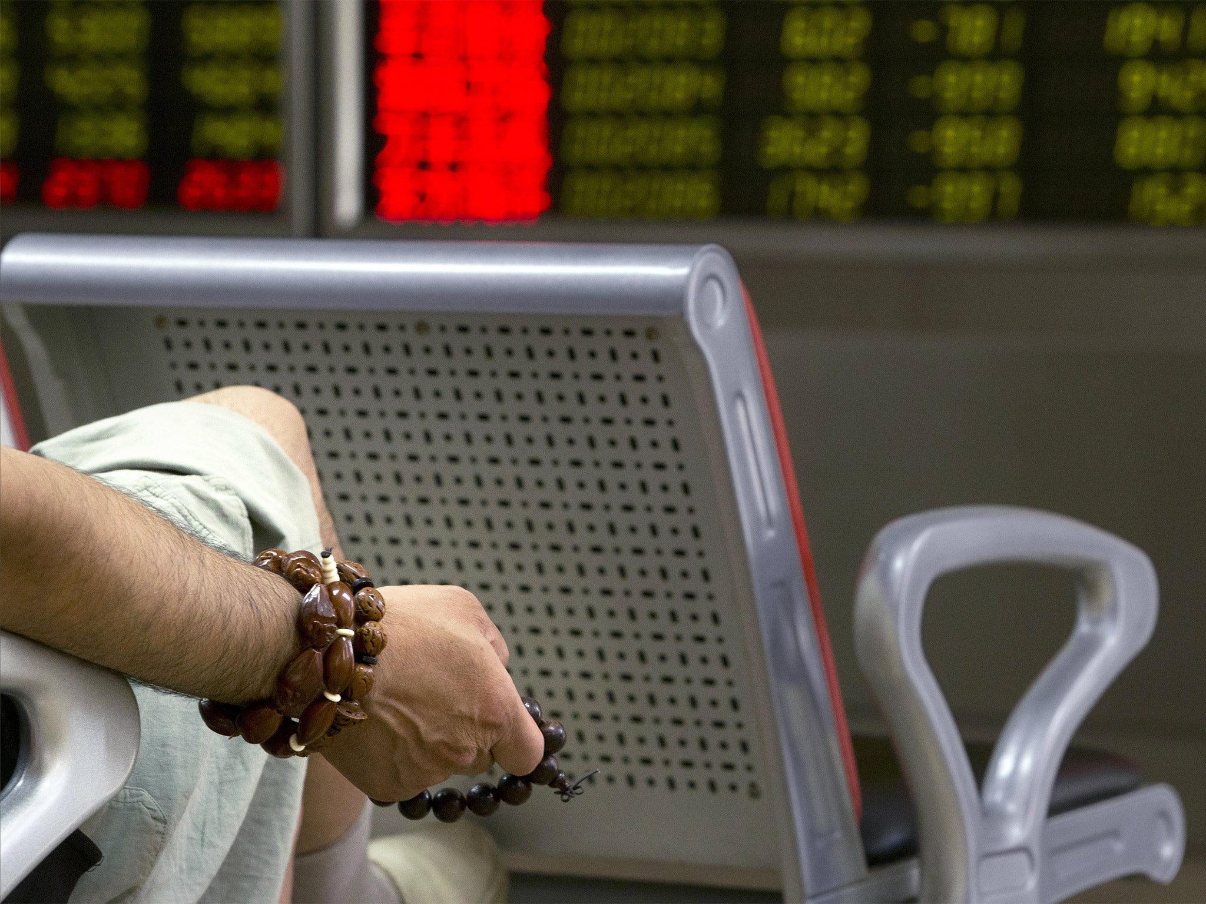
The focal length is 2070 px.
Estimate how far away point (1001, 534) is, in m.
1.686
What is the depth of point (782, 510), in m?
1.563
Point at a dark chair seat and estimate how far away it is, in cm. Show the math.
Position in the image: (902, 817)
Endpoints: (864, 803), (1136, 771)
Size in the image = √((1136 − 864)² + (803 − 771)²) = 274 px
True size ≈ 24.0 cm
Distance from the camera = focal length × true size ÷ size in the image = 2070 × 24.0 ÷ 274 = 181.3 cm
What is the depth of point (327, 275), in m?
1.529
